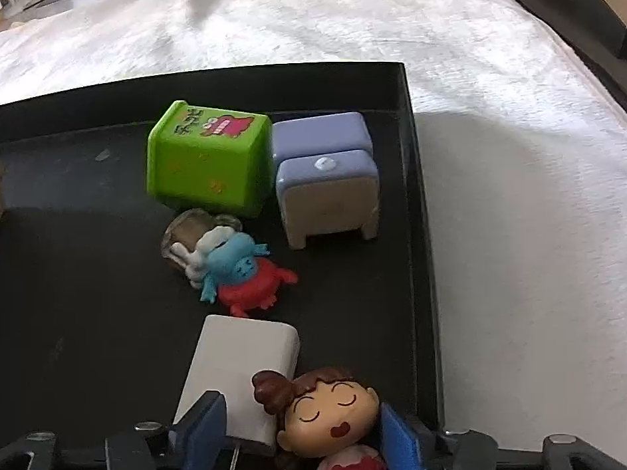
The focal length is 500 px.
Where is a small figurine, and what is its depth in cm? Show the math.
Pixel: (240, 274)
Edge pixels: (206, 302), (265, 244)
Size in pixels = sqrt((265 - 206)**2 + (302 - 244)**2) = 83 px
True size ~ 3.3 cm
Depth = focal length * true size / size in pixels = 500 * 3.3 / 83 = 19.9 cm
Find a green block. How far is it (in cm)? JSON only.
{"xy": [207, 157], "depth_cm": 19.7}
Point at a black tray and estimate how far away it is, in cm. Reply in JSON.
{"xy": [74, 332], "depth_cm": 19.5}
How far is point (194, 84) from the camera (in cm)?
26.5
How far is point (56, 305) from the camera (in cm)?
20.6
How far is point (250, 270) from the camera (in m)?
0.188
